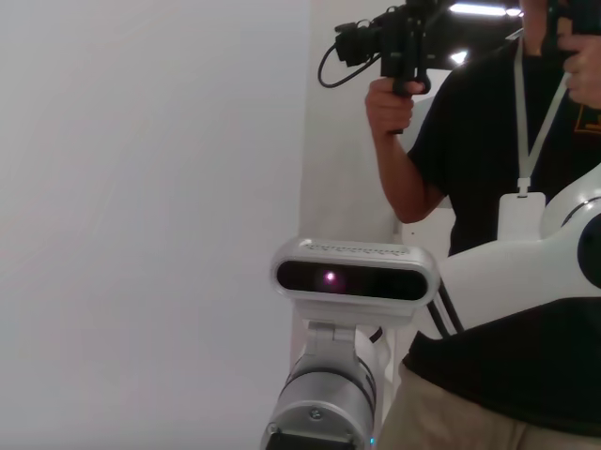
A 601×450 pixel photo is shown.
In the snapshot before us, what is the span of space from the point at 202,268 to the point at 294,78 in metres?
0.268

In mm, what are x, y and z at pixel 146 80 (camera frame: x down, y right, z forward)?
(-181, -181, 704)

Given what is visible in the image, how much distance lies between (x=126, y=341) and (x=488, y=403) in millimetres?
516

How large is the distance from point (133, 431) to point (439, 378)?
0.451 meters

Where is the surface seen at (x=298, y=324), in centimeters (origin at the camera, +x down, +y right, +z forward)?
(12.5, 0.5, 73.3)

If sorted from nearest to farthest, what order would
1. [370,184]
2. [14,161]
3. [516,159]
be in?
1. [14,161]
2. [516,159]
3. [370,184]

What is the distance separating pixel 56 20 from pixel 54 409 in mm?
469

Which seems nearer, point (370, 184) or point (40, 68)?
point (40, 68)

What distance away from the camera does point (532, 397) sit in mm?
805

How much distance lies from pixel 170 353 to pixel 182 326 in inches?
1.44

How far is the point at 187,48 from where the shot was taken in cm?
70.9

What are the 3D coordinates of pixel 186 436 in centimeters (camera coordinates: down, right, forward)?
(26.2, -13.5, 72.0)

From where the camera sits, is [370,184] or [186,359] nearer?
[186,359]

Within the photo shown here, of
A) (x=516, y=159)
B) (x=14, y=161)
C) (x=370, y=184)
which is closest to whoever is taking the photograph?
(x=14, y=161)

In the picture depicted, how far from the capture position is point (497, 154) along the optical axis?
0.838 meters

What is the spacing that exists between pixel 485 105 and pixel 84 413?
692 millimetres

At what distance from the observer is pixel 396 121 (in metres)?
0.840

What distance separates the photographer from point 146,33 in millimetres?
702

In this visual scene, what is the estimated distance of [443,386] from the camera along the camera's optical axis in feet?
2.857

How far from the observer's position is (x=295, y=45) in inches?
28.60

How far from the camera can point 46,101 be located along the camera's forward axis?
0.689 m

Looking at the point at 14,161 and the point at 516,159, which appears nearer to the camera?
the point at 14,161

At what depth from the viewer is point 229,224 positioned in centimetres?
72.0
